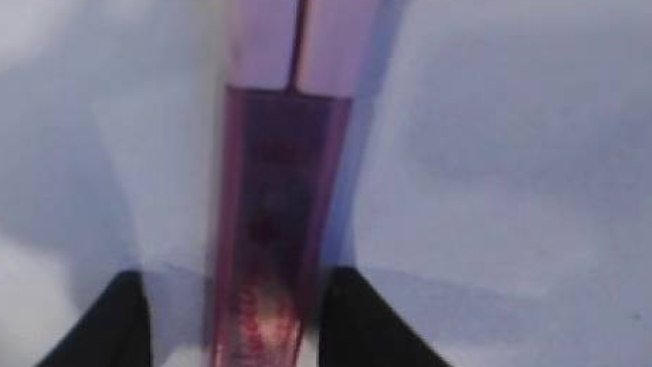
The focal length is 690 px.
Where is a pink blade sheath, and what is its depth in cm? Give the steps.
Position in the image: (284, 135)
Edge pixels: (215, 269), (314, 276)
Apparent size = sqrt((314 - 215)^2 + (276 - 269)^2) = 99 px
Physical size: about 1.6 cm
Distance from the camera = focal length * physical size / apparent size = 690 * 1.6 / 99 = 11.2 cm
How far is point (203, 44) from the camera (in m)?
0.106
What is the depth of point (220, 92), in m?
0.108
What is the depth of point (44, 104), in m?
0.109
